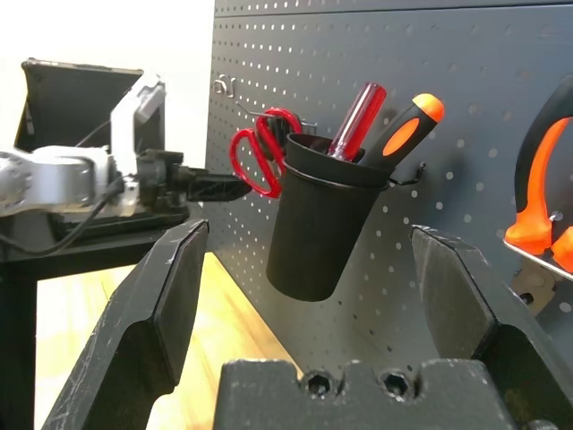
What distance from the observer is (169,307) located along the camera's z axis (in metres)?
0.09

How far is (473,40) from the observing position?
24.0cm

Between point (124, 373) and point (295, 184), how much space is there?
19.2 cm

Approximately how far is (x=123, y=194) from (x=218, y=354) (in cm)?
25.6

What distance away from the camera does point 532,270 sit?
0.660ft

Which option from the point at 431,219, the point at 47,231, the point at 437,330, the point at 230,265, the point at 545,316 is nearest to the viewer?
the point at 437,330

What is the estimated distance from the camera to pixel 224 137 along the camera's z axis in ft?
1.99

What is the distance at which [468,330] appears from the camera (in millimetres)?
88

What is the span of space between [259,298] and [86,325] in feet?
0.79

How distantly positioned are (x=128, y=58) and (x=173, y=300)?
107.7 centimetres

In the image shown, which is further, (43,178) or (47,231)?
(47,231)

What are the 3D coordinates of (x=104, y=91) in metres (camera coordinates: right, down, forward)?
(-0.514, -0.352, 1.025)

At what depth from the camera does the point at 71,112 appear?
1002 millimetres

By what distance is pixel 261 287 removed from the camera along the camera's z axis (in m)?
0.54

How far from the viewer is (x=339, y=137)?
28.9 centimetres

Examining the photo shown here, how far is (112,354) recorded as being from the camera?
0.227 ft

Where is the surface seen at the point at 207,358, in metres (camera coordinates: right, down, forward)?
(-0.097, 0.191, 0.464)

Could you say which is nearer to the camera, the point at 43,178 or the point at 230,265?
the point at 43,178

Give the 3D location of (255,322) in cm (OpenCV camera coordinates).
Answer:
(-4.0, 16.7, 54.5)

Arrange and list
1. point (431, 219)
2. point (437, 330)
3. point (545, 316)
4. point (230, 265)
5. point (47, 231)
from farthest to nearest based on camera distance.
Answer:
point (47, 231) → point (230, 265) → point (431, 219) → point (545, 316) → point (437, 330)

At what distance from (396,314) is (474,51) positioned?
0.723ft

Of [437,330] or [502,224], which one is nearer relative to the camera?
[437,330]

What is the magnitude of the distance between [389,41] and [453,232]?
0.546 feet
